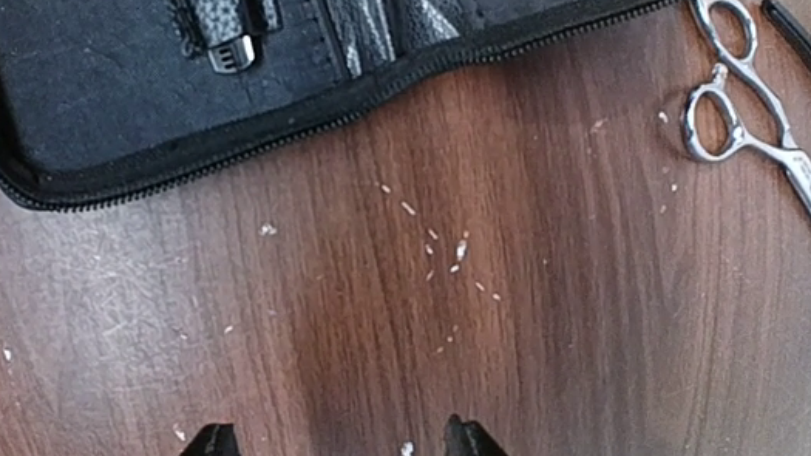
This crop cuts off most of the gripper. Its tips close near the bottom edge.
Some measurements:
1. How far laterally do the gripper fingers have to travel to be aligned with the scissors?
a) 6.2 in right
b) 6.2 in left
a)
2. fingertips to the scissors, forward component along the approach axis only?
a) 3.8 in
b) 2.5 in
b)
